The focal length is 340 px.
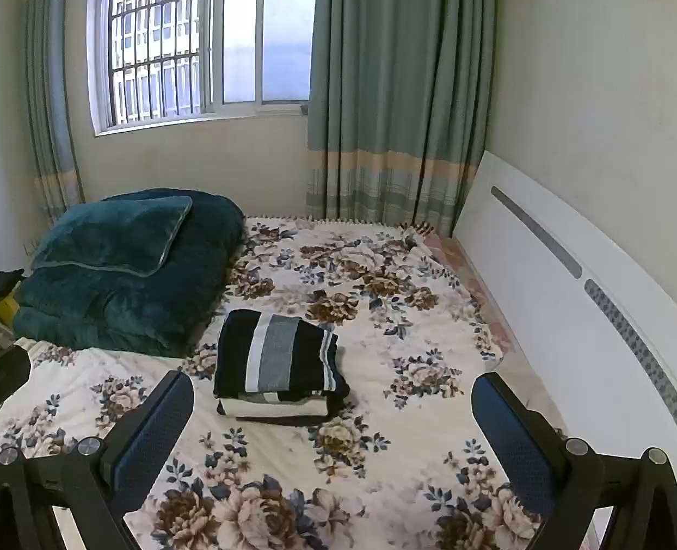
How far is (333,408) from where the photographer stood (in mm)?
775

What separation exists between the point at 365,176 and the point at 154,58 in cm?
147.6

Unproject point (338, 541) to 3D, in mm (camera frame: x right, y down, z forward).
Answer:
(4, 516, 502)

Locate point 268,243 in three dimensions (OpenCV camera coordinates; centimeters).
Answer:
(-28.9, -13.0, 135.9)

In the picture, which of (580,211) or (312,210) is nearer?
(580,211)

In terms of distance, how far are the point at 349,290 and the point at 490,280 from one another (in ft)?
1.92

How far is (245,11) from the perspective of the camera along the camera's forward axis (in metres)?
1.30

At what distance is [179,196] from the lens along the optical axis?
1211 millimetres

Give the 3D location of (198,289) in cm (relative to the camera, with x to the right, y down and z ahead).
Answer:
(-41.9, 4.2, 95.0)

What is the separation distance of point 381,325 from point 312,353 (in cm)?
33.5

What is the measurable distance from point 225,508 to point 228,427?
0.21m

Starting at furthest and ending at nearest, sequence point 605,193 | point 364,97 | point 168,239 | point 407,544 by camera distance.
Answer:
point 364,97, point 168,239, point 605,193, point 407,544

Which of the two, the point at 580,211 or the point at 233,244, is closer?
the point at 580,211

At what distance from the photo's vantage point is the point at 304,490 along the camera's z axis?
23.42 inches

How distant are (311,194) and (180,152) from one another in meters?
0.76

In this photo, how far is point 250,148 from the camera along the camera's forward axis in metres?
1.59

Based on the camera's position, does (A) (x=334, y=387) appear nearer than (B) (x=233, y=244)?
Yes

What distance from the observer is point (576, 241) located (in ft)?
2.68

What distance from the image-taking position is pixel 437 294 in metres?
1.16

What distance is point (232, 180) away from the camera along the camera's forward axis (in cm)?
168.0

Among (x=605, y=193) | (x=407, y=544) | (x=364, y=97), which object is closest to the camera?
(x=407, y=544)

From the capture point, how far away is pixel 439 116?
1.41 metres

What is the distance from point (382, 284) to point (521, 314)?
1.664 feet
